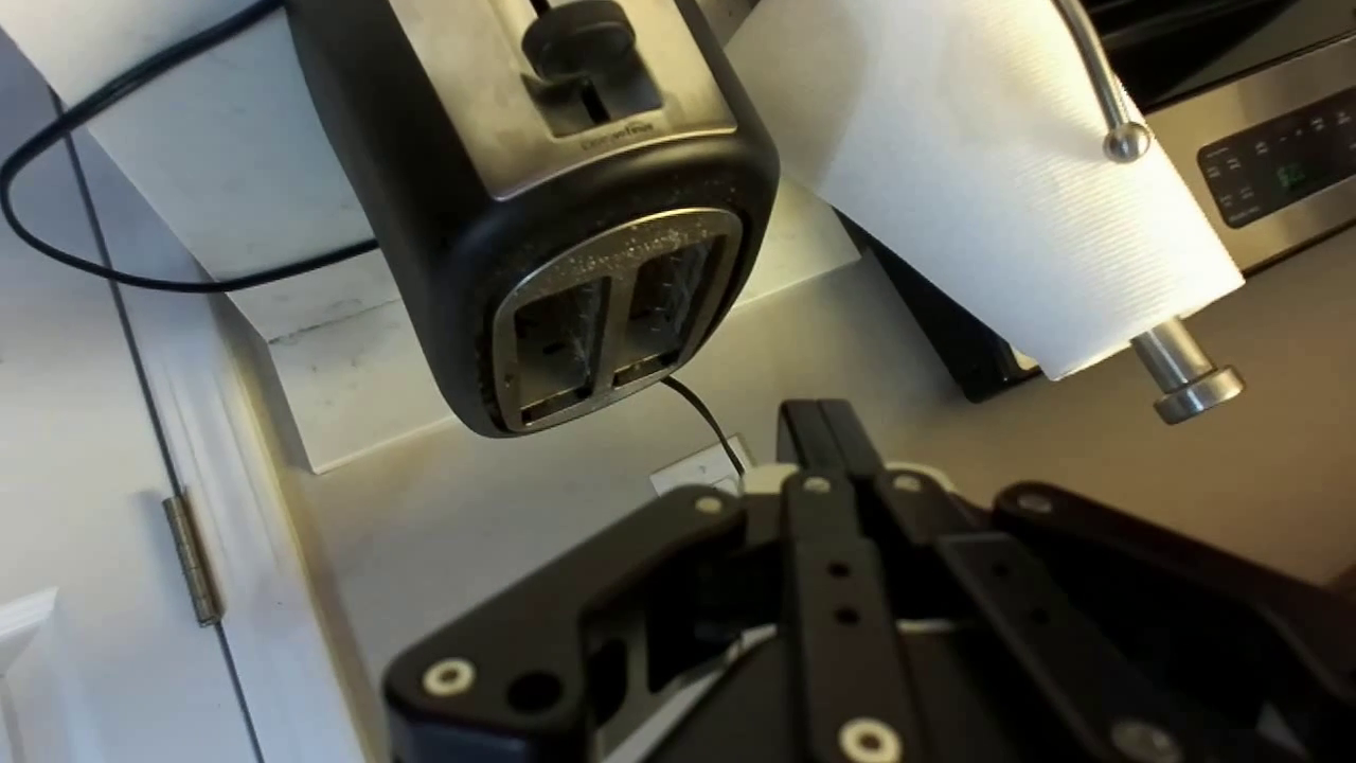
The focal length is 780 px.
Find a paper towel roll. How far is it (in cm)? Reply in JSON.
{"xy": [925, 102], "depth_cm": 39.4}
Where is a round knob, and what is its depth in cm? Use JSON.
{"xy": [581, 35], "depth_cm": 24.0}
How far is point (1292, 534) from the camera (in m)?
0.67
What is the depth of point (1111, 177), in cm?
35.8
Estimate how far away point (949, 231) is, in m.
0.41
